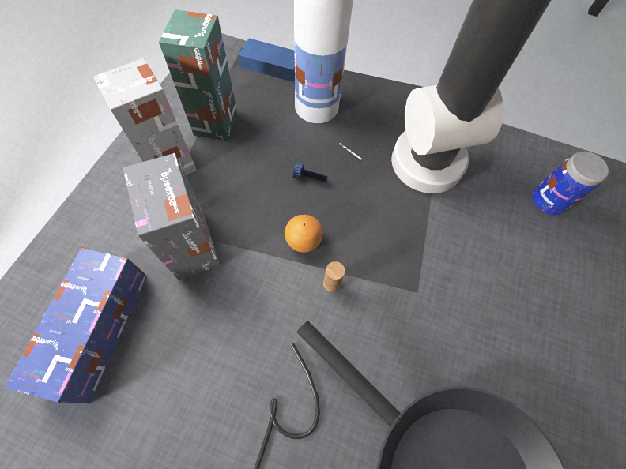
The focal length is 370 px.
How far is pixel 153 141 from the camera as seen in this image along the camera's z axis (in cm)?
57.0

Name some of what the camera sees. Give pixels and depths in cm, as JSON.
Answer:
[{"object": "box", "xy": [170, 216], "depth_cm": 45.2}, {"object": "jar", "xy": [570, 182], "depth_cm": 58.9}, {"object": "cylinder", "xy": [333, 276], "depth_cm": 53.6}]

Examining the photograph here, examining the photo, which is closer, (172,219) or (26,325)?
(172,219)

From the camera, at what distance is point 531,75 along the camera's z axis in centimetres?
203.4

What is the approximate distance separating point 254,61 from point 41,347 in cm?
61.9

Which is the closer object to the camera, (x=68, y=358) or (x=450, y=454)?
(x=68, y=358)

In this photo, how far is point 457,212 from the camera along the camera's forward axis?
26.08 inches

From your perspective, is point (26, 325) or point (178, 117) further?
point (178, 117)

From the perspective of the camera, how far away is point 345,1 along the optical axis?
532mm

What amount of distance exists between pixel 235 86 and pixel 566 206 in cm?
65.4

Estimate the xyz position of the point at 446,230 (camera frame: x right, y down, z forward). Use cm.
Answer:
(23.1, -0.8, 64.7)

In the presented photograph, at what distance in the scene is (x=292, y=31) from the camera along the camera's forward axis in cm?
211.1

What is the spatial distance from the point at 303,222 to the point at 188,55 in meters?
0.294

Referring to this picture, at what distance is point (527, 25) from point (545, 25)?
2.355 m

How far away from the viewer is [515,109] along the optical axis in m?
1.923

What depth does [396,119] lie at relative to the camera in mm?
748

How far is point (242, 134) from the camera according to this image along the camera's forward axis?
28.26 inches

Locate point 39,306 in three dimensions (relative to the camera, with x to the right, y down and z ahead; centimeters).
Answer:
(-41.3, 10.9, 56.5)
